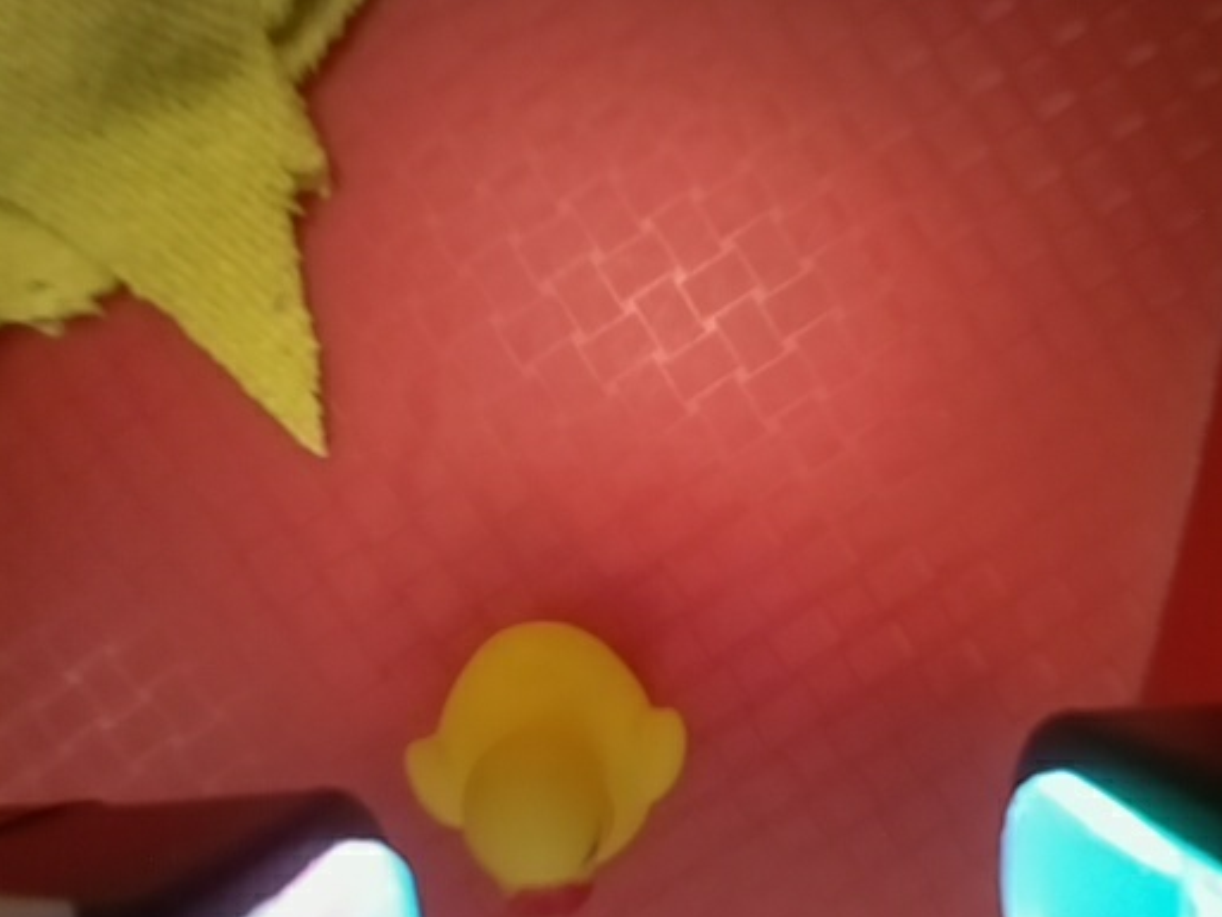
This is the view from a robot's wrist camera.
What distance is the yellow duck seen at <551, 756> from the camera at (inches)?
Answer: It's 3.6 inches away.
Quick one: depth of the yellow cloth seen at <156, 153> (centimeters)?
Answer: About 9.4 centimeters from the camera.
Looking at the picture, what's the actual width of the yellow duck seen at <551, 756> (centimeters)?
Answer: Somewhere near 3.0 centimeters.
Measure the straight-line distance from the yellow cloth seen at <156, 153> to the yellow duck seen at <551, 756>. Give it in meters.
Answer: It comes to 0.091 meters.
